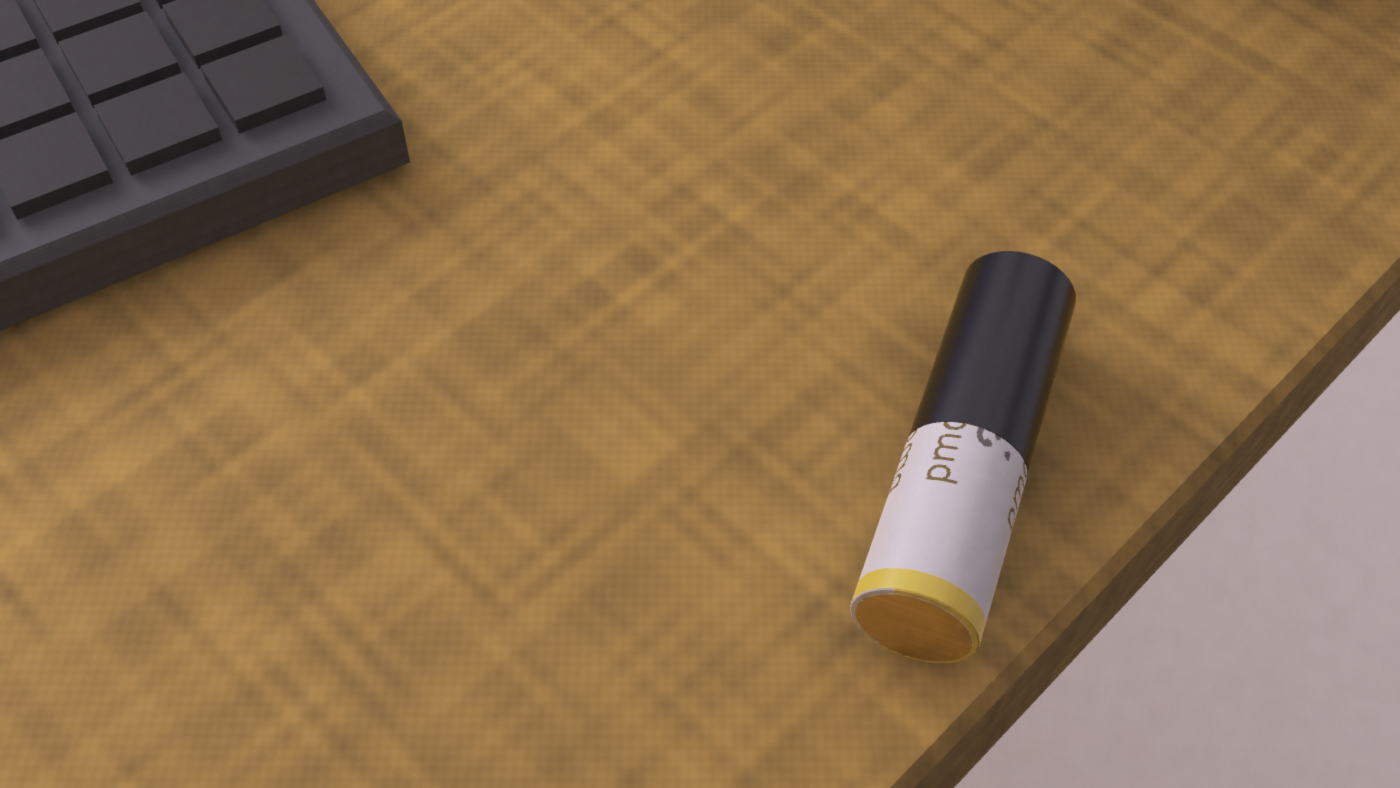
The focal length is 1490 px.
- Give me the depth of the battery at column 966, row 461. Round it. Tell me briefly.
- The battery at column 966, row 461 sits 21 centimetres from the camera.
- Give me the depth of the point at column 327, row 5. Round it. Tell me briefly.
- The point at column 327, row 5 sits 30 centimetres from the camera.
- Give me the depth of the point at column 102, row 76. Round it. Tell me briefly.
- The point at column 102, row 76 sits 26 centimetres from the camera.
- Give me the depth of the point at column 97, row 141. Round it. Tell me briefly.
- The point at column 97, row 141 sits 25 centimetres from the camera.
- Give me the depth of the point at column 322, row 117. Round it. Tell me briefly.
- The point at column 322, row 117 sits 26 centimetres from the camera.
